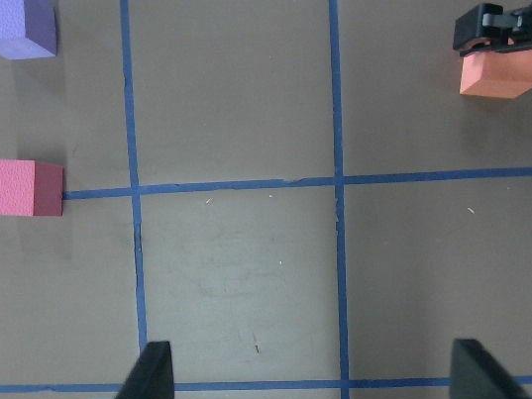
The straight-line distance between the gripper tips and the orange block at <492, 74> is 40.6 centimetres.
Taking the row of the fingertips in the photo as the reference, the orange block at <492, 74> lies above it.
